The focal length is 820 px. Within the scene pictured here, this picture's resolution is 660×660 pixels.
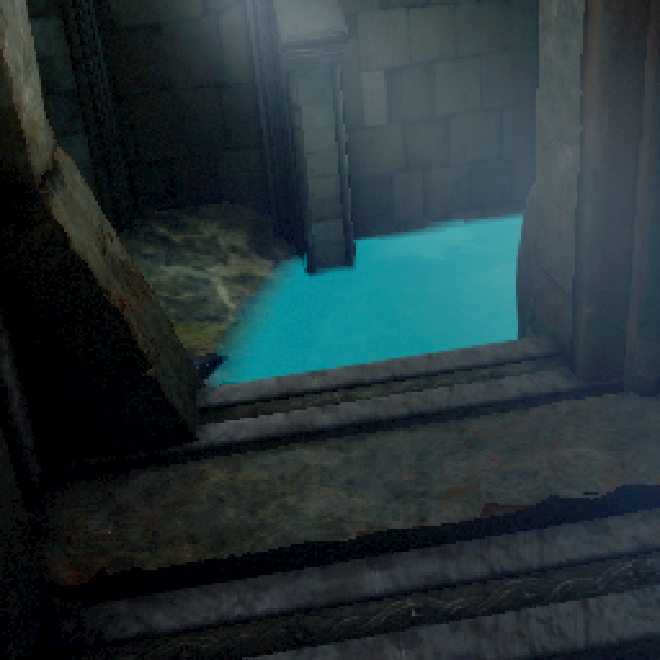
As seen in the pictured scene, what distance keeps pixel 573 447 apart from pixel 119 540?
169 cm

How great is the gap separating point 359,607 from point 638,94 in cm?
208

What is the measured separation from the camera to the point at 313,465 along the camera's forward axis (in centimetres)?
319

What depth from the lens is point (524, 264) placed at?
534cm

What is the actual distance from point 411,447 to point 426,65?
25.5 feet

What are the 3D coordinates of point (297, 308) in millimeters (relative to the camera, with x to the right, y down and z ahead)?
(-383, -250, 9255)

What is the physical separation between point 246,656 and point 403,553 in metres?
0.61

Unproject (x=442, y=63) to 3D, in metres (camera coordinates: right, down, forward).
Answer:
(1.34, -3.26, 10.05)

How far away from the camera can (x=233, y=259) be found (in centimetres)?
990

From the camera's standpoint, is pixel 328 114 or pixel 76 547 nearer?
pixel 76 547

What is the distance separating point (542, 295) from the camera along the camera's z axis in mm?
4022

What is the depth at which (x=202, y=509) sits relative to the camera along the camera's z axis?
9.83 feet

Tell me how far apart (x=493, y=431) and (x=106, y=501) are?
151cm

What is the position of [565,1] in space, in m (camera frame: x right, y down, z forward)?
(0.93, -1.30, 3.28)

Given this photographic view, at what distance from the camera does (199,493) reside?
3.08 metres

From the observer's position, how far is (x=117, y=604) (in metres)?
2.61

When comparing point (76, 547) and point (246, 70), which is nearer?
point (76, 547)

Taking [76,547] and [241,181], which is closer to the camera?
[76,547]

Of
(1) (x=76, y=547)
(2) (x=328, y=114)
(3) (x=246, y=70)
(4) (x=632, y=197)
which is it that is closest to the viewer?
(1) (x=76, y=547)

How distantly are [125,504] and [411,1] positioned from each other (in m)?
8.20

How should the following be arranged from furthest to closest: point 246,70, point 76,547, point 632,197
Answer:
point 246,70
point 632,197
point 76,547

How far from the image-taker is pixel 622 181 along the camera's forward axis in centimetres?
322

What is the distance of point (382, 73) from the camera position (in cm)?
998
